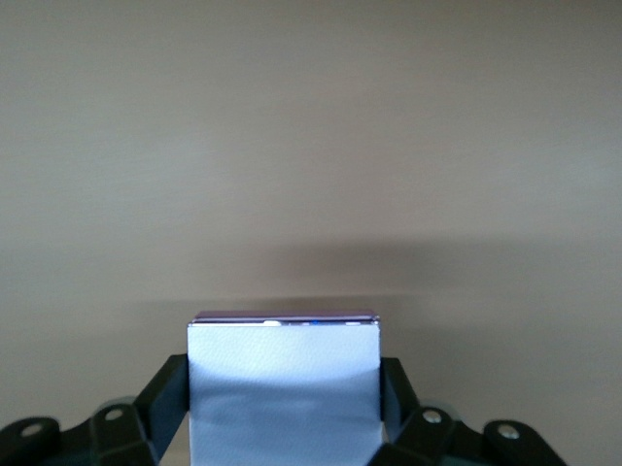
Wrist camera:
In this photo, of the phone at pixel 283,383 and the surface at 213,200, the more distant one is the surface at 213,200.
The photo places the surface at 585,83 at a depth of 8.9 inches.
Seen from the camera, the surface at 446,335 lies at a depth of 8.9 inches.
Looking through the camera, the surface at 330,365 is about 5.4 inches away.
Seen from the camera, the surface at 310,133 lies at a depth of 8.6 inches.
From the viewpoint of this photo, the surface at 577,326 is 9.1 inches away.
